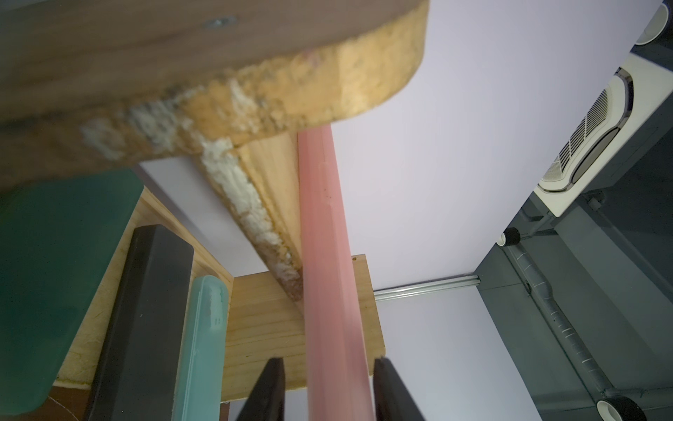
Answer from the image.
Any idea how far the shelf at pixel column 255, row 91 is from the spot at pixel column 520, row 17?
It comes to 44.9 cm.
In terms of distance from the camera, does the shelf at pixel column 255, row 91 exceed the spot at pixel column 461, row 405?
No
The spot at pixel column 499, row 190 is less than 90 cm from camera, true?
Yes
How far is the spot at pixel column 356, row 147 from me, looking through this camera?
44.0 cm, roughly.
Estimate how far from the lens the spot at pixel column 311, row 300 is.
9.0 cm or so.
